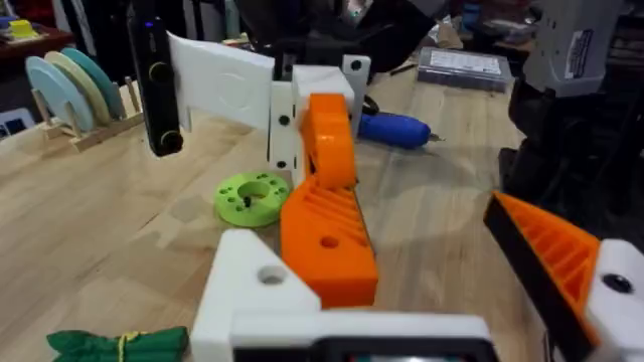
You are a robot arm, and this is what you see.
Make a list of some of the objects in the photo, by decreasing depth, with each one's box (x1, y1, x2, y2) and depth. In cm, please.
- clear plastic case: [418, 47, 512, 93]; 82.3 cm
- blue screwdriver: [358, 113, 444, 149]; 54.9 cm
- colored plate: [61, 48, 125, 119]; 53.4 cm
- colored plate: [44, 51, 111, 124]; 49.4 cm
- colored plate: [26, 56, 94, 132]; 49.4 cm
- colored plate: [214, 173, 289, 227]; 42.0 cm

